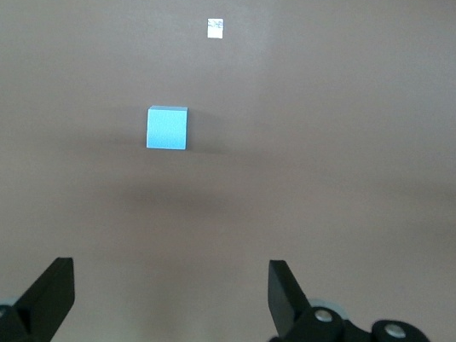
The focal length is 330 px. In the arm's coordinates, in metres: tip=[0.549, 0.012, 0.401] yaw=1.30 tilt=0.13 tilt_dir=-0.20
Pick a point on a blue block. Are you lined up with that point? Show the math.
Blue block: at (167, 128)
Where the gripper would land: (184, 130)
Gap right in the picture ≈ -0.027 m
Gap up in the picture ≈ 0.003 m
Picture right, in the arm's axes = (cos(yaw), sin(yaw)) = (cos(1.30), sin(1.30)) = (0.267, 0.964)
Picture up, in the arm's axes = (-sin(yaw), cos(yaw)) = (-0.964, 0.267)
Move = gap right × picture right + gap up × picture up = -0.027 × (0.267, 0.964) + 0.003 × (-0.964, 0.267) = (-0.010, -0.025) m
New position = tip + move = (0.549, 0.012) + (-0.010, -0.025) = (0.539, -0.013) m
Length of the move = √((-0.010)² + (-0.025)²) = 0.027 m
Lined up (within 0.02 m)? 0.027 ≥ 0.02, so no
